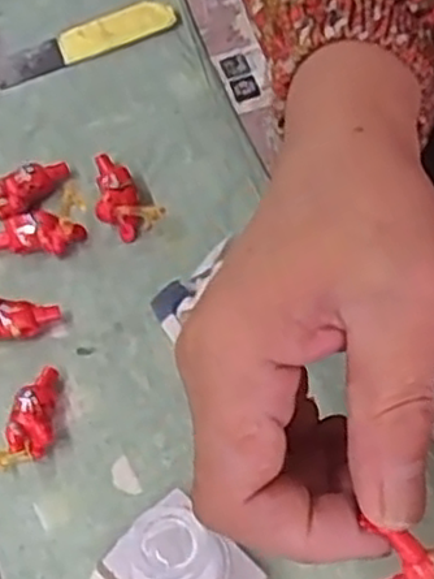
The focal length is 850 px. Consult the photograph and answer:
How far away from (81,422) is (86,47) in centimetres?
19.9

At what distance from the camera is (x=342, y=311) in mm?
225

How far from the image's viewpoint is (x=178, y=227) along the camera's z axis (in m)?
0.397

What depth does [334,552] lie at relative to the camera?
0.735 feet

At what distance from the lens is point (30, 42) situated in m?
0.453

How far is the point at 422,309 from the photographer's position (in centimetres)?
22.0

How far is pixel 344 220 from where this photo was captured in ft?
0.746

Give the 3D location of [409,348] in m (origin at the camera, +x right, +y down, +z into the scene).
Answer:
(0.050, 0.016, 0.219)

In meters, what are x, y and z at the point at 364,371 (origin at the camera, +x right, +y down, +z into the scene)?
(0.039, 0.022, 0.221)

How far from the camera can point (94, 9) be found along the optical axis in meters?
0.468

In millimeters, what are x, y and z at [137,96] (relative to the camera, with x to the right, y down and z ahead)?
(-39, -92, 435)

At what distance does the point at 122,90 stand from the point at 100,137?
3.1cm

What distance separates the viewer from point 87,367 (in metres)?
0.364

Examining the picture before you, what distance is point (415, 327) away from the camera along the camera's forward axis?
21.9cm

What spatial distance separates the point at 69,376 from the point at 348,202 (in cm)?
17.5

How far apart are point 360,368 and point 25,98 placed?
0.276 meters

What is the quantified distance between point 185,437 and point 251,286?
0.139 metres
